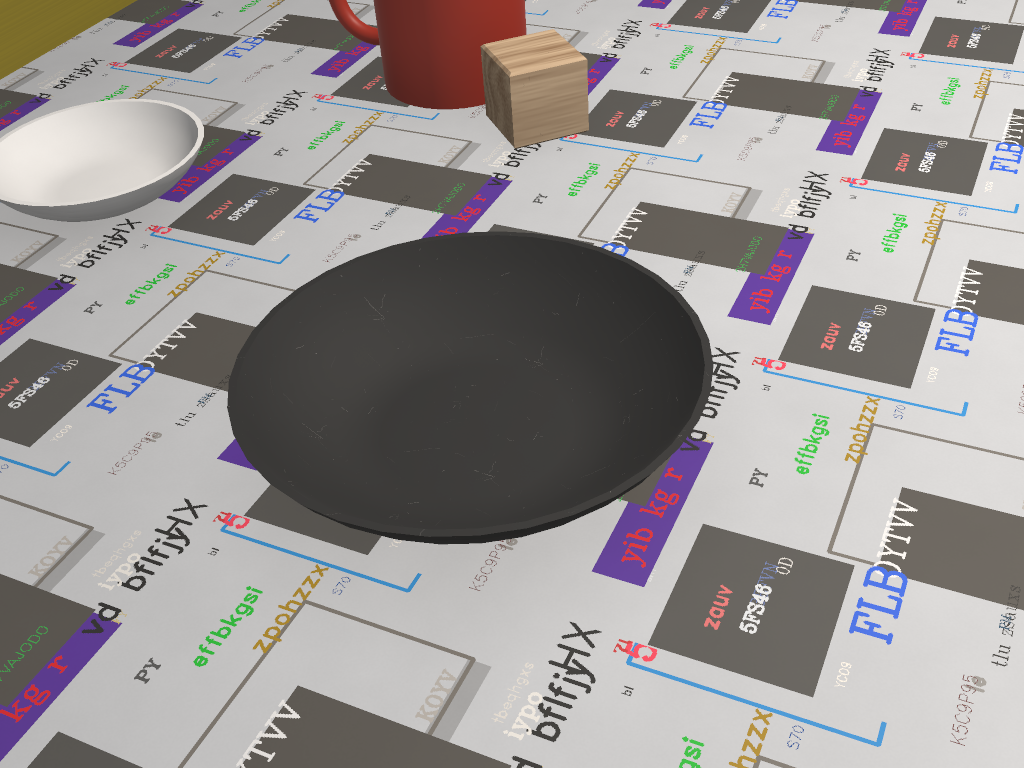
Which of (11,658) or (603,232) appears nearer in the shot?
(11,658)

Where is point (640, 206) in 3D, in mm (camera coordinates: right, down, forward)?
(62, -86, 571)

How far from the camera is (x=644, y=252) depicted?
539mm

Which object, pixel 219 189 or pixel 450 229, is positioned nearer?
pixel 450 229

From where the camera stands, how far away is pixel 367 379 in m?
0.468

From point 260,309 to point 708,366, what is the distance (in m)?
0.213

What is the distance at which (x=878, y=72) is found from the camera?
0.667 metres

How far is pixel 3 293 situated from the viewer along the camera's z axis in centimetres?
54.6

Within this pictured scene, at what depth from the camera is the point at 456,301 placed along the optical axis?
0.490 meters

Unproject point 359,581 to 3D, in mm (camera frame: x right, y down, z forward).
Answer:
(-51, 66, 396)

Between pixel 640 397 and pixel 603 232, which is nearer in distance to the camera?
pixel 640 397

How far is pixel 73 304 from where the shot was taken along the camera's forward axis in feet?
1.757

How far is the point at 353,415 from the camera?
1.493ft

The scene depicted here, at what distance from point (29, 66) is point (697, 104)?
16.67 inches

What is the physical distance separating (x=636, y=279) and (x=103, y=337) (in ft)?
0.766

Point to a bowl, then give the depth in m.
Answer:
(470, 386), 0.466 m

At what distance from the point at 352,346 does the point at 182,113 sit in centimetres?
22.8

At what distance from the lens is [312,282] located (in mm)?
471
